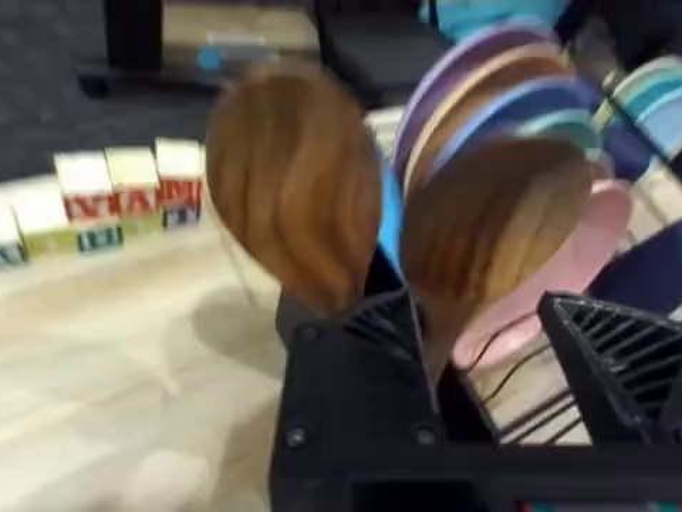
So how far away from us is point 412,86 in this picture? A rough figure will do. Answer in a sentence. Along the camera's viewing axis, point 412,86 is 133 centimetres out.
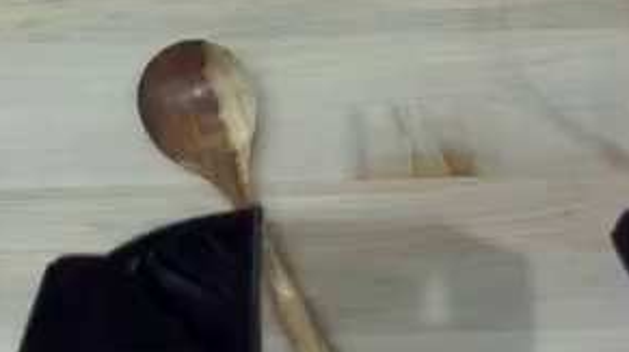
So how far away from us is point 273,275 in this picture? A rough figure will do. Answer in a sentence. Along the camera's viewing axis, point 273,275 is 46 centimetres out.
